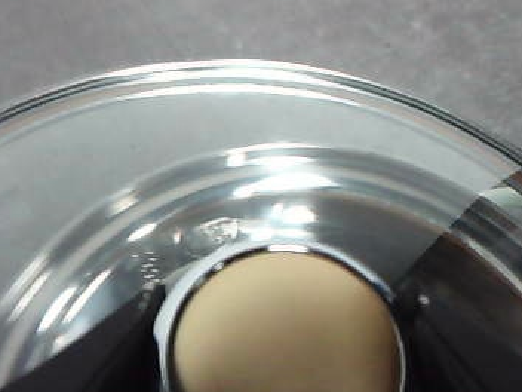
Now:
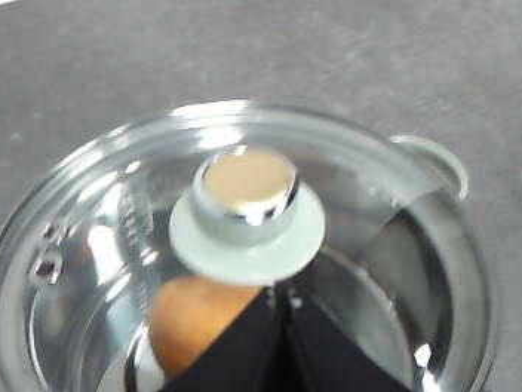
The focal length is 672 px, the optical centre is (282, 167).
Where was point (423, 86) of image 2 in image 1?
[506, 69]
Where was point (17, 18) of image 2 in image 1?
out of view
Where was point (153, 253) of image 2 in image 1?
hidden
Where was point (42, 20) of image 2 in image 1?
out of view
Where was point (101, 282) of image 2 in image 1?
hidden
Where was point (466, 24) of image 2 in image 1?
out of view
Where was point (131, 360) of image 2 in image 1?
out of view
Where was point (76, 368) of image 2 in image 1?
out of view
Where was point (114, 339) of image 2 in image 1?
out of view
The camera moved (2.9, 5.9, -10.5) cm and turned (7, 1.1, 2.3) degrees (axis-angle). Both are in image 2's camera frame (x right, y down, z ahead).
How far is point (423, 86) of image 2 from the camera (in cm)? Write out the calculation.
Same point in image 1: (506, 69)
Lens distortion: small
Corrected for the turn = (506, 69) rotated by (-7, -1.1, -2.3) degrees = (487, 144)
Parallax in x = 487 - 423 = 64 px
Pixels from centre = 487 - 282 = 205 px
Depth = (focal length * move right - pixels from centre * move ahead) / parallax = (672 * 2.9 - 205 * (-10.5)) / 64 = (1948.8 - (-2152.5)) / 64 = 4101.3 / 64 = 64.1 cm
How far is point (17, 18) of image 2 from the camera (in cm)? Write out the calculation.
Same point in image 1: out of view, so can't triangulate
Depth by eye: about 72.6 cm
